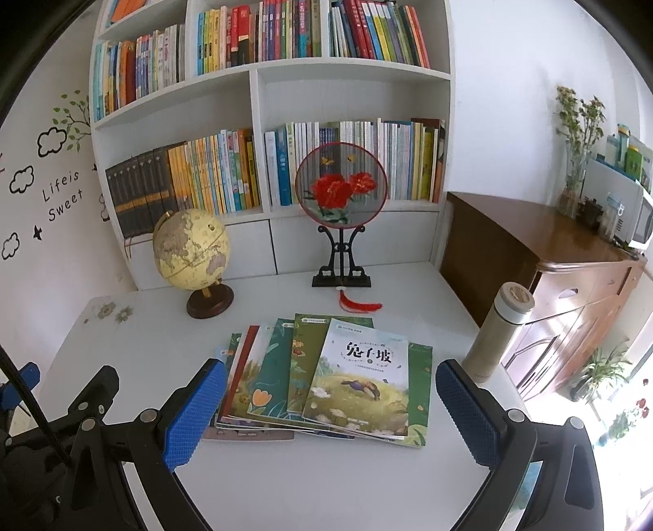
Estimate the true distance between the beige flask seen at (x=498, y=331) and the top book seen at (x=363, y=380). (in centimetres) Leave out the unit. Answer: 23.9
What distance is the top book seen at (x=363, y=380) from the camera at? (in centimetres) Leave out the unit. Answer: 40.3
The beige flask seen at (x=498, y=331) and the spot at (x=444, y=222): which one is nearer to the camera? Answer: beige flask seen at (x=498, y=331)
distance from camera to the spot at (x=363, y=104)? (in centimetres) Leave out the unit. Answer: 62.4
How much distance separates the camera from the spot at (x=389, y=347)? (in centimetres) Leave out the unit. Answer: 46.9
So how far away from us is the spot at (x=302, y=294) in this picture? (in centimetres) Leave out the unit. Answer: 64.5
For this image, determine the depth of the spot at (x=286, y=328). (in centimetres) Leave out the unit. Answer: 50.1
